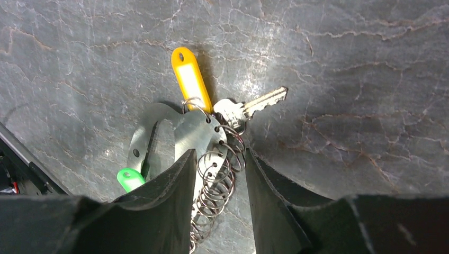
From which side should air be blown at the green tag at (129,178) to move it away from the photo's middle, left or right?
(A) left
(B) right
=> (B)
For a viewer looking at a mirror reflection of this photo, which item sits on the left-hand side, the green tag at (129,178) or the silver key at (238,112)?
(A) the silver key
(B) the green tag
=> (A)
